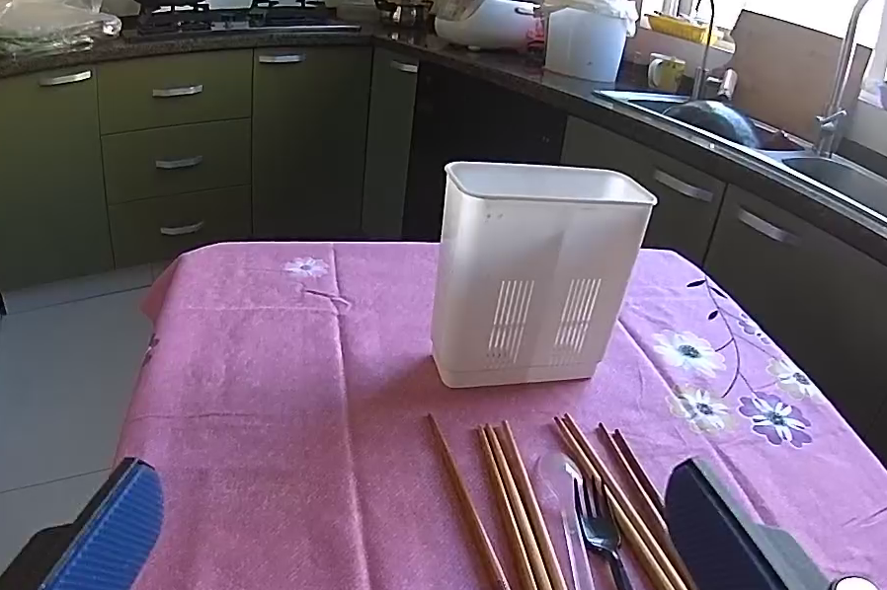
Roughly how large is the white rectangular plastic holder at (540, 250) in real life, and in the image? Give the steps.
Real span: about 16.2 cm
Edge pixels: (533, 380), (552, 166)
Span in the image = sqrt((552 - 533)^2 + (380 - 166)^2) = 215 px
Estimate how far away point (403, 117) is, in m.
1.758
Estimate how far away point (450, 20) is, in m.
1.574
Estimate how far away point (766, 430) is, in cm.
42.9
